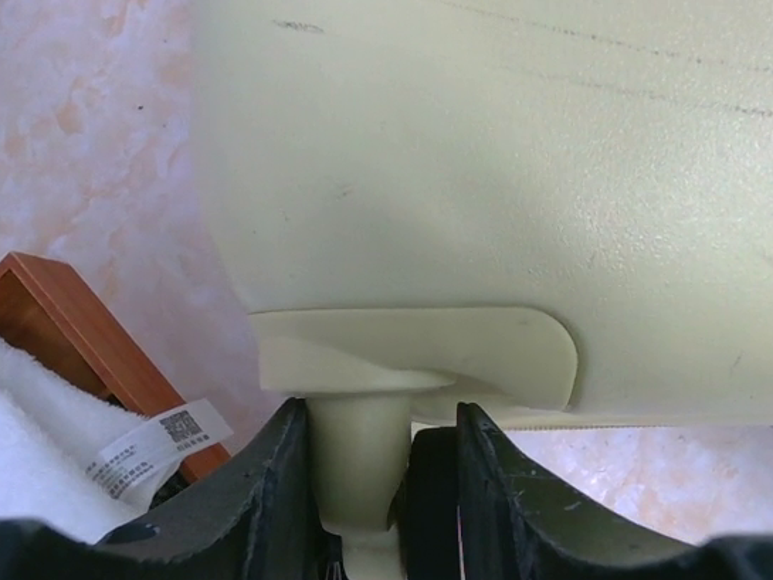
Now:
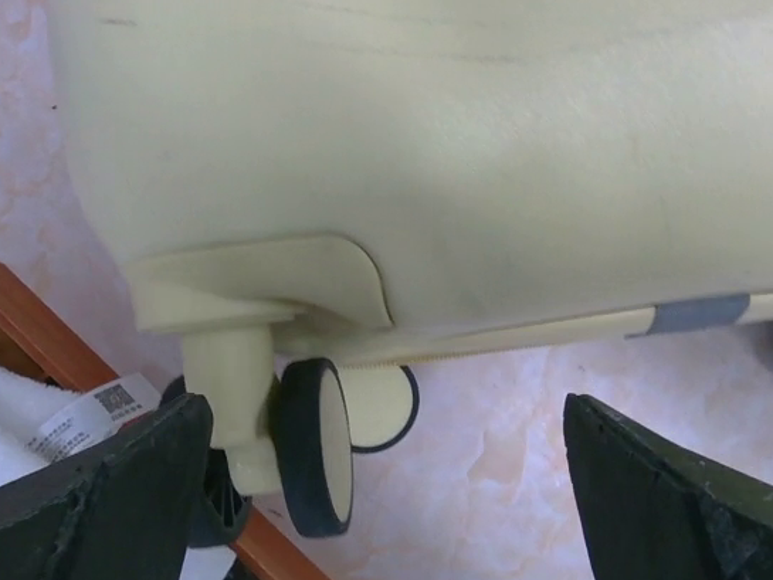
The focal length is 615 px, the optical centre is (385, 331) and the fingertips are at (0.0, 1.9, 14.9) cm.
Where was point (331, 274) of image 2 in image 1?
[518, 352]
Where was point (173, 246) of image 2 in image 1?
[328, 299]
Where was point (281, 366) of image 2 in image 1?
[412, 437]
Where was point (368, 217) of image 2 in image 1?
[581, 292]
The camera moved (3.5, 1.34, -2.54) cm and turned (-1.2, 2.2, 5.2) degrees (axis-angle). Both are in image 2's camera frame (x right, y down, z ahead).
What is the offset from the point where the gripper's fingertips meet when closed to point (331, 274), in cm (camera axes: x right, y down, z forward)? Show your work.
Match in image 1: (518, 352)
Lens distortion: small
With the camera's turn undone = (518, 352) rotated by (1.2, -2.2, -5.2) degrees = (494, 328)
Shift in x = 494 - 331 = 163 px
Pixels from centre = 494 - 385 = 109 px
Depth = (focal length × move right - pixels from centre × move ahead) / shift = (615 × 3.5 - 109 × (-2.54)) / 163 = (2152.5 - (-276.86)) / 163 = 2429.36 / 163 = 14.9 cm
Right of the camera = (x - centre x) × depth / focal length = (331 - 385) × 14.9 / 615 = -1.3 cm
Down from the camera = (y - centre y) × depth / focal length = (274 - 331) × 14.9 / 615 = -1.4 cm
Offset = (right, down, depth) - fingertips = (-1.3, -1.4, 14.9) - (0.0, 1.9, 14.9) = (-1.3, -3.3, 0.0) cm
Between the fingers? no
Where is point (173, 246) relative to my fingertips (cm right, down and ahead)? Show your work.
Match in image 1: (328, 299)
Lens distortion: small
With the camera's turn undone = (328, 299) rotated by (1.2, -2.2, -5.2) degrees = (301, 292)
Shift in x = 301 - 173 = 128 px
Pixels from centre = 301 - 385 = -84 px
Depth = (focal length × move right - pixels from centre × move ahead) / shift = (615 × 3.5 - (-84) × (-2.54)) / 128 = (2152.5 - 213.36) / 128 = 1939.14 / 128 = 15.1 cm
Right of the camera = (x - centre x) × depth / focal length = (173 - 385) × 15.1 / 615 = -5.2 cm
Down from the camera = (y - centre y) × depth / focal length = (246 - 331) × 15.1 / 615 = -2.1 cm
Offset = (right, down, depth) - fingertips = (-5.2, -2.1, 15.1) - (0.0, 1.9, 14.9) = (-5.2, -4.0, 0.2) cm
Between the fingers? no
